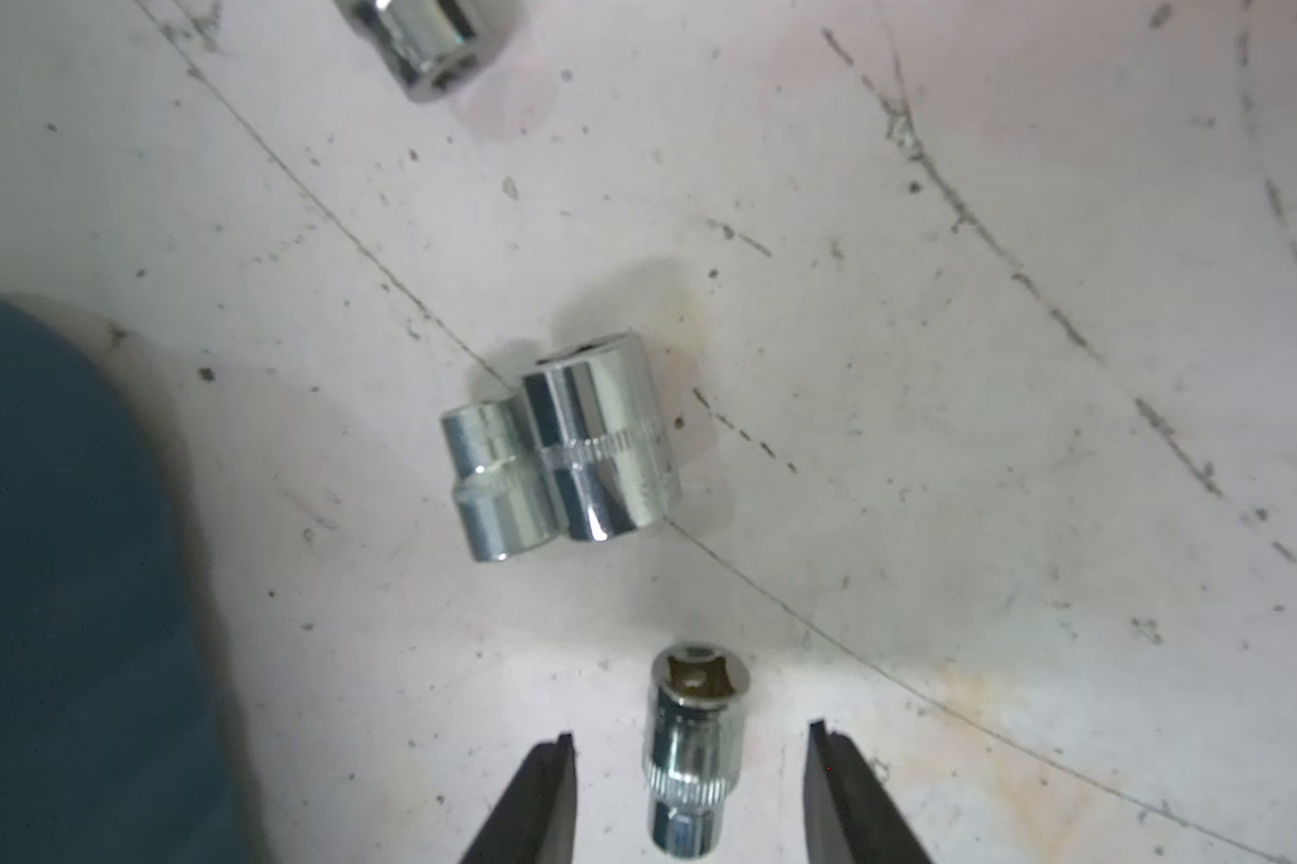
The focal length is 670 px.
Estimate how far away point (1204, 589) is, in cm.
11.2
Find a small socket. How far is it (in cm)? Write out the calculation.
Pixel: (683, 762)
Opposite edges: (646, 747), (741, 755)
Apparent size = √((741 - 646)² + (755 - 747)²) = 95 px
Physical size ≈ 1.5 cm
Distance from the camera = focal length · physical size / apparent size = 670 · 1.5 / 95 = 10.6 cm
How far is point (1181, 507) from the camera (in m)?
0.109
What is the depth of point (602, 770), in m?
0.127
